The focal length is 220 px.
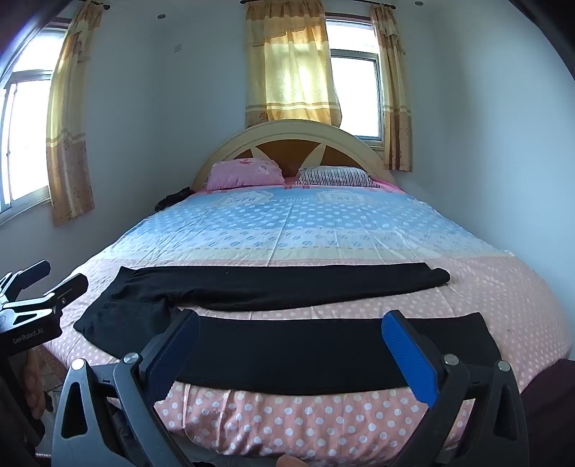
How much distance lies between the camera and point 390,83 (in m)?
1.461

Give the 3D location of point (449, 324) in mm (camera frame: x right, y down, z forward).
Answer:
(276, 134, 291)

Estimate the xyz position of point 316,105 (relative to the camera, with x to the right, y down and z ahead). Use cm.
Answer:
(23.6, -129.3, 170.8)

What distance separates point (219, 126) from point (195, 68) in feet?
2.522

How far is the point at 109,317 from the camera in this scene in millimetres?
339

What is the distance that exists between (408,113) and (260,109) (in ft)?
4.462

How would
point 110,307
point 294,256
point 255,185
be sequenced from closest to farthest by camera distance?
point 110,307 → point 294,256 → point 255,185

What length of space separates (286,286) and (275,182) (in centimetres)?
124.2

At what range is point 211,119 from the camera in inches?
69.96

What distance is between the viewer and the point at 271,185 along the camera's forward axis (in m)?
1.532

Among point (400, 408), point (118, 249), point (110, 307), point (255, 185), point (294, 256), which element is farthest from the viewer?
point (255, 185)

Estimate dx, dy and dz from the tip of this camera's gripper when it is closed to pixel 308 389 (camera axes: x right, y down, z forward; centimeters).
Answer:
(2.3, 14.8, 11.3)

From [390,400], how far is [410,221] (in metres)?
0.788

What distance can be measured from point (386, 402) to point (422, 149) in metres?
2.249

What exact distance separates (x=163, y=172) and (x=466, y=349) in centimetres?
258.4

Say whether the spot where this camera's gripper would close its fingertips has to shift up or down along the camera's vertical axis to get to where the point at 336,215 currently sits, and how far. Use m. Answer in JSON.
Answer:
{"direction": "up", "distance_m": 0.170}

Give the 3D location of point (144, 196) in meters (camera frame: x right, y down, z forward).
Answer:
(-1.472, -0.507, 1.836)

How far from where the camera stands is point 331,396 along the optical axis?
0.232 m

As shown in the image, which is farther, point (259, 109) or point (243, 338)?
point (259, 109)

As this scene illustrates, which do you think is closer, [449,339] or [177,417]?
[177,417]

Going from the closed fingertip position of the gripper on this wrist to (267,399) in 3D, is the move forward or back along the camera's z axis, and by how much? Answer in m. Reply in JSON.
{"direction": "forward", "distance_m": 0.104}

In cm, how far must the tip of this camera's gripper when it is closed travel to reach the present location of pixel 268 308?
28.1

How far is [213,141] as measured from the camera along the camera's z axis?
1870mm

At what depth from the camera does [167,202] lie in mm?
1691

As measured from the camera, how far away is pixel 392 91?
59.01 inches

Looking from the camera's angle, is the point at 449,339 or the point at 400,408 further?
the point at 449,339

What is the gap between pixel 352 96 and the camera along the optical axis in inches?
66.93
